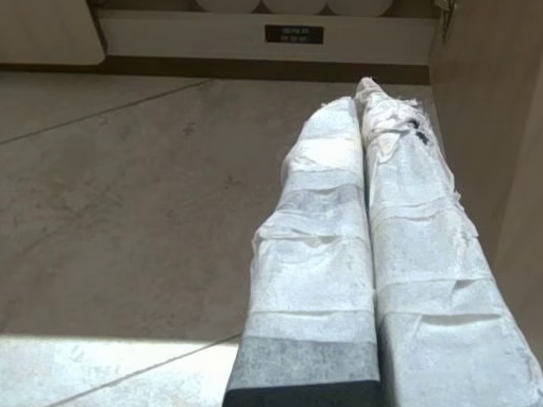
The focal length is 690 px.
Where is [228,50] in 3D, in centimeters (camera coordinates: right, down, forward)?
(-5.2, -19.1, 84.3)

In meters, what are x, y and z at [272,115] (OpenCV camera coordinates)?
(0.002, -0.114, 0.873)

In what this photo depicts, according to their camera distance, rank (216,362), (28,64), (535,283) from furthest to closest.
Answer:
(28,64) → (216,362) → (535,283)

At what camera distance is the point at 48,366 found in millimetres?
732

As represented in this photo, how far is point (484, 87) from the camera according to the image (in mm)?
618

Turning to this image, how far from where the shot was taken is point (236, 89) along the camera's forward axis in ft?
2.938

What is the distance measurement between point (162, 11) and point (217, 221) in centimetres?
26.3

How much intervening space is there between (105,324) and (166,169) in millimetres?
198

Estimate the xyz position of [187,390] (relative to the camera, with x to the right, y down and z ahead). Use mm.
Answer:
(-84, 188, 715)

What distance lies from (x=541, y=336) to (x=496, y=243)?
0.112m

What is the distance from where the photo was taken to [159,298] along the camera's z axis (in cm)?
76.3

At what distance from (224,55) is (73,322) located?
361 mm

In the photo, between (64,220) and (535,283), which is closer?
(535,283)

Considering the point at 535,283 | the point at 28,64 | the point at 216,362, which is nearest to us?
the point at 535,283

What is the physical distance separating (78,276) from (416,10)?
0.498 metres

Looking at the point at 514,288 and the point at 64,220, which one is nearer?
the point at 514,288

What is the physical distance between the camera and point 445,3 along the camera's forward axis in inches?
28.41

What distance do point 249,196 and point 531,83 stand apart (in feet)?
1.290

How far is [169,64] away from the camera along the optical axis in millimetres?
896

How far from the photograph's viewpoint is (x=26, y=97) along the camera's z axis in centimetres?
89.8

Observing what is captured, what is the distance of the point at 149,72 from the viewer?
907 mm

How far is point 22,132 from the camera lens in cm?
87.3
